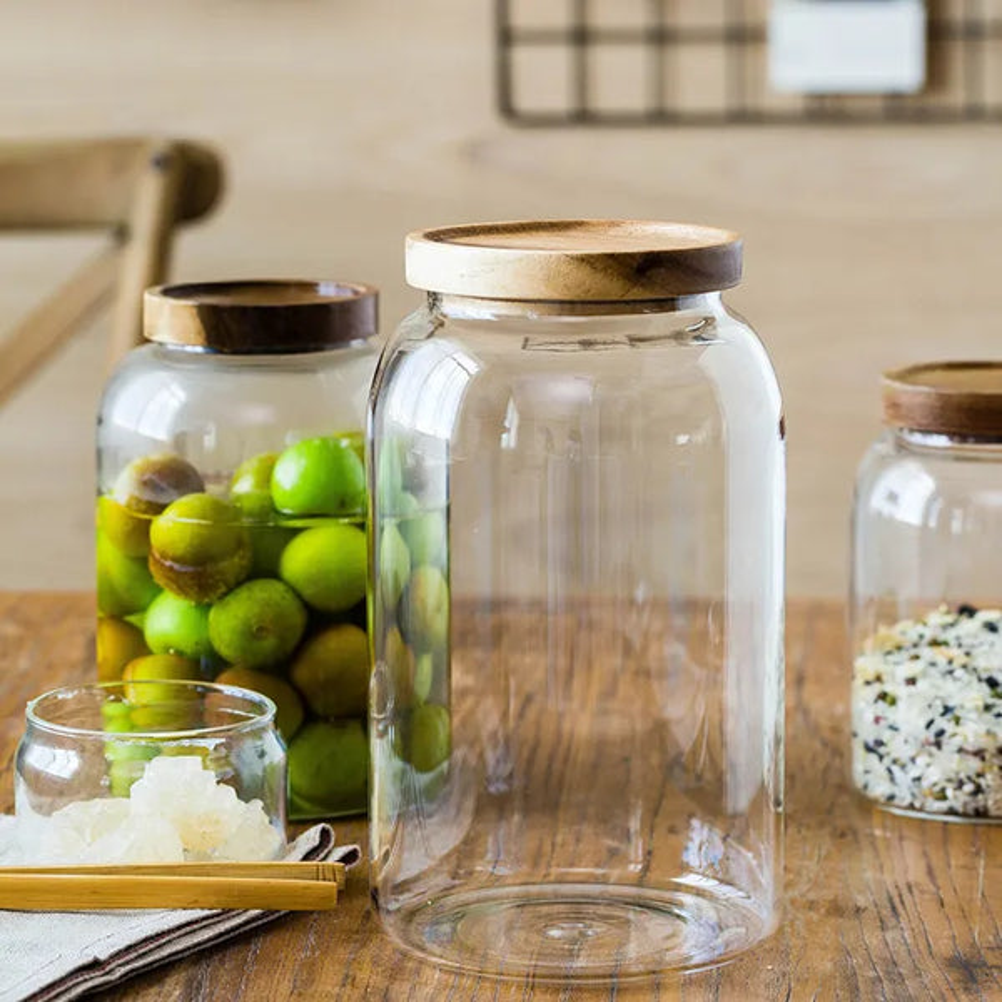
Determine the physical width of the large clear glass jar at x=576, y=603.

14.6 centimetres

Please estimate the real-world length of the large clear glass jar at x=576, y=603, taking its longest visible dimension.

27.6 centimetres

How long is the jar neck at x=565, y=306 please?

10.1 centimetres

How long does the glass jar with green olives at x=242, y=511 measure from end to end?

20.6 centimetres

